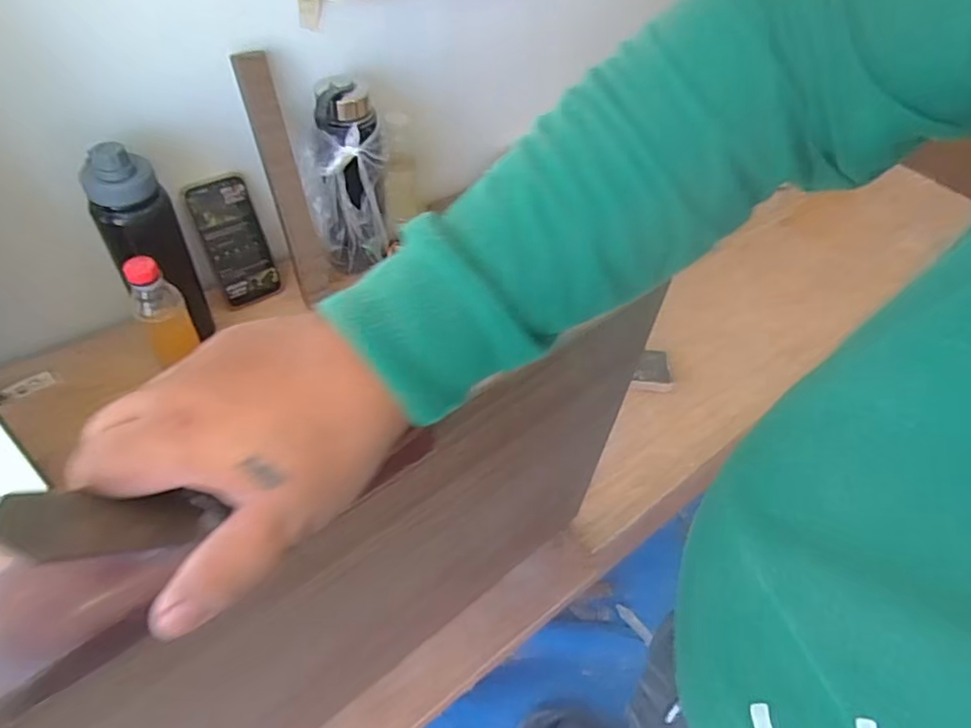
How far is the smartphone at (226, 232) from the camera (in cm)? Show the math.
Opposite edges: (209, 179), (254, 302)
Actual size parallel to the image plane ≈ 17.7 cm
Apparent size = sqrt((254 - 209)^2 + (302 - 179)^2) = 131 px
Focal length ≈ 610 px
Depth = focal length * actual size / apparent size = 610 * 17.7 / 131 = 82.4 cm
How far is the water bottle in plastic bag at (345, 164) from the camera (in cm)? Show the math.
Opposite edges: (342, 78), (349, 275)
Actual size parallel to the image plane ≈ 26.7 cm
Apparent size = sqrt((349 - 342)^2 + (275 - 78)^2) = 197 px
Depth = focal length * actual size / apparent size = 610 * 26.7 / 197 = 82.7 cm
